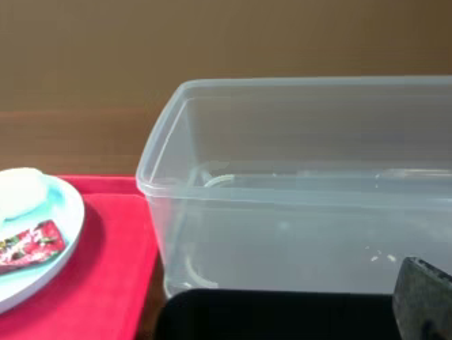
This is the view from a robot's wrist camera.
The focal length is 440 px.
Q1. Based on the image, should the gripper go left or right to approach the red tray at (71, 325)?
A1. left

Q2. To get to the red tray at (71, 325) in this view, which way must the black tray at (219, 325) slide, left or right?
A2. left

Q3. Down or up — which way should the gripper shift in the frame to retreat from the black tray at (219, 325)?
A3. up

Q4. Would advancing the gripper 30 cm along its pointing direction leave the fingertips short of the point level with the red tray at (71, 325)? Return a boolean.
A4. false

